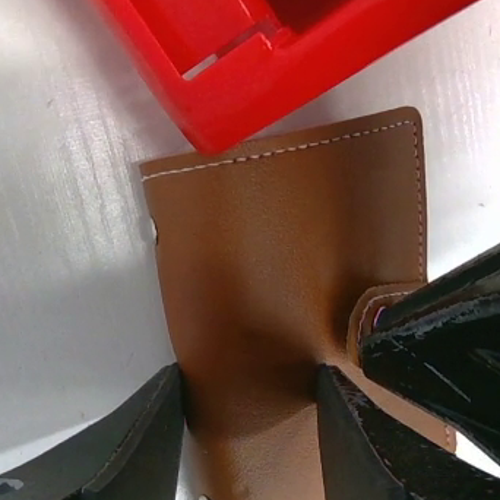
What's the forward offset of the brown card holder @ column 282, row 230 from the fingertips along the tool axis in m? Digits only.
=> 0.02
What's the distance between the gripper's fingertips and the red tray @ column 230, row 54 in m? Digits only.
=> 0.08
